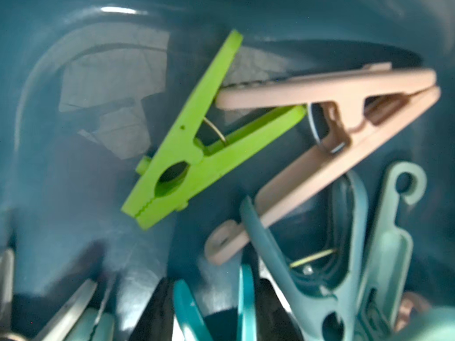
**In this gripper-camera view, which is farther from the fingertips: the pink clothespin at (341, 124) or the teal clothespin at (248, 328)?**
the pink clothespin

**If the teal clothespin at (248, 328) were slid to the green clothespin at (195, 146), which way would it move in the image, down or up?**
up

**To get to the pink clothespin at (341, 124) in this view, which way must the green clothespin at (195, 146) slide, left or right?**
right

